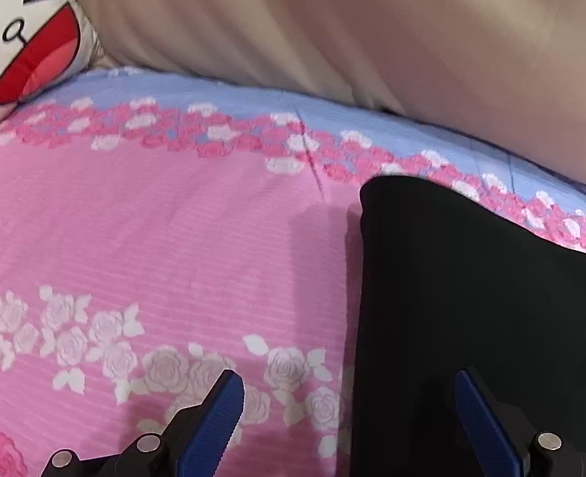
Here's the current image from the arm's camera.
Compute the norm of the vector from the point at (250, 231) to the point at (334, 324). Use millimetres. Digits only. 89
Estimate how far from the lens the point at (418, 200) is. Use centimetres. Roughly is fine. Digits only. 20
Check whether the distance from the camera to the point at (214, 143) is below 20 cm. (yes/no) No.
